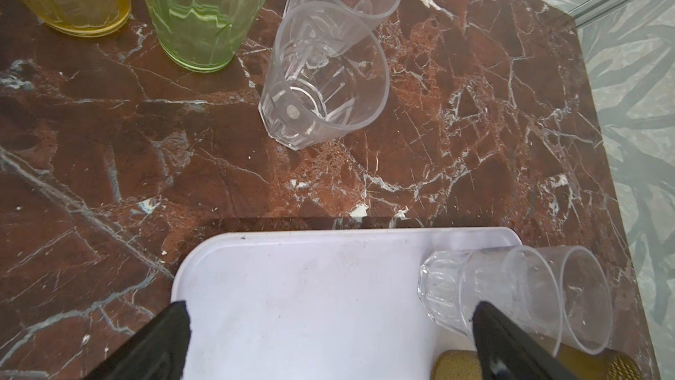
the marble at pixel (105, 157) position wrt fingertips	left: 15.5 centimetres; up: 0.2 centimetres; forward: 11.4 centimetres
